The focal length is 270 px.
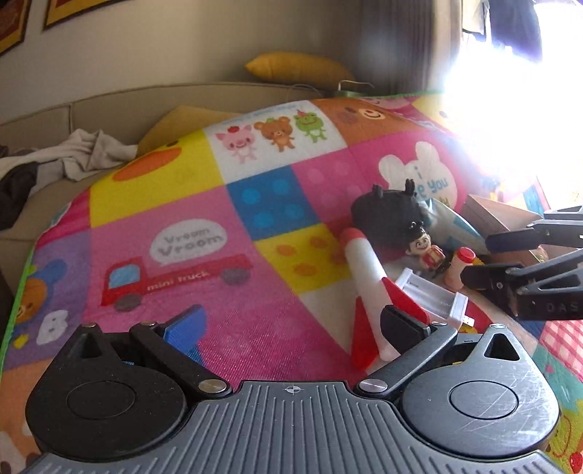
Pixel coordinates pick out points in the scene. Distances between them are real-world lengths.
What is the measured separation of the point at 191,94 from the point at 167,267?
34.13 inches

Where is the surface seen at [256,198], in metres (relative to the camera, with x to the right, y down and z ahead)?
(-0.046, -0.055, 0.352)

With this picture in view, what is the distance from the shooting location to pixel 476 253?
0.28 meters

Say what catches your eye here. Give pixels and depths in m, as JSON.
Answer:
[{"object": "play mat", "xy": [175, 291], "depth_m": 0.224}, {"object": "small figurine", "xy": [424, 248], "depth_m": 0.271}, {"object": "red-and-white rocket", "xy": [368, 287], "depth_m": 0.220}]

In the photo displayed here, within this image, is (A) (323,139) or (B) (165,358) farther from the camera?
(A) (323,139)

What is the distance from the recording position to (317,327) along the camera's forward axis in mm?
207

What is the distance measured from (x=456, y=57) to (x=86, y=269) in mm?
942

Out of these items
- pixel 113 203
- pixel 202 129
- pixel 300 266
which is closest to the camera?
pixel 300 266

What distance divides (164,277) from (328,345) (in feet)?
0.54

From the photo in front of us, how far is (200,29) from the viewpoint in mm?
883

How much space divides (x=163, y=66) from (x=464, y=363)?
52.49 inches

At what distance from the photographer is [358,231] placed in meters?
0.29

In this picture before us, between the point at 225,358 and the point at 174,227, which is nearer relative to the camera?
the point at 225,358

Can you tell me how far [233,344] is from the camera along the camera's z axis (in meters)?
0.18

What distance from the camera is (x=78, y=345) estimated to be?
6.9cm

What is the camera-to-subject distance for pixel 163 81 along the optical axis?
95.7cm

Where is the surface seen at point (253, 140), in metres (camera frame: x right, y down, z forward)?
(-0.057, -0.145, 0.376)

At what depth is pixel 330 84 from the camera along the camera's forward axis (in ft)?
2.78
